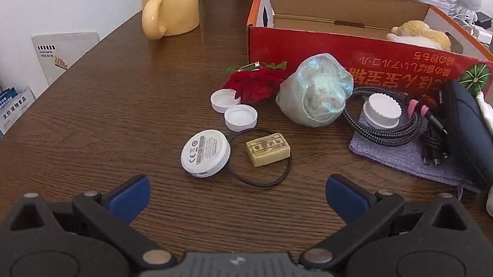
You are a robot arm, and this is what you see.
Input: Of the right or left border of the picture, which does the yellow-and-white plush toy seen at (421, 35) sit away from?
Output: left
Input: Which half of the frame is the worse place to drop a tool that must not touch the part of the open red cardboard box seen at (369, 68), right or left?
Output: right
Input: In standard pixel coordinates, does the small tan block seen at (269, 149) have a larger x-coordinate than the lilac cloth pouch seen at (399, 157)?
Output: no
Input: The yellow mug seen at (170, 14) never gets reached by a sideways scan starting at the image centre if the scan goes which way, left or right?
Output: right
Input: Which side of the yellow-and-white plush toy seen at (421, 35) would you tap to send it away from the middle of the picture, right or left?
Output: left
Input: If objects in the photo were listed from top to bottom, which of the crumpled pale-green wrapper ball seen at (315, 95) or the small tan block seen at (269, 149) would come earlier?
Output: the crumpled pale-green wrapper ball
